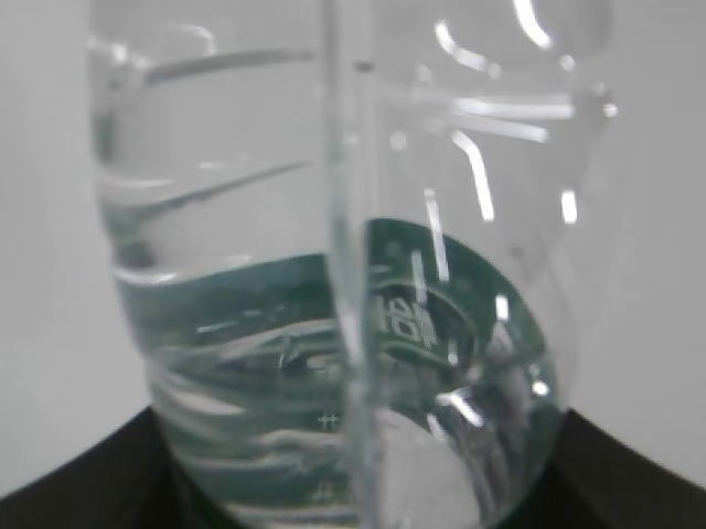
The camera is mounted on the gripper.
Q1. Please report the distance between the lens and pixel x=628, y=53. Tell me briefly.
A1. 25.9 cm or so.

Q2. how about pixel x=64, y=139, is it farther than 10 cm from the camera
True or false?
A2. True.

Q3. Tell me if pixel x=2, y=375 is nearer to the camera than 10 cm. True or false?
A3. False.

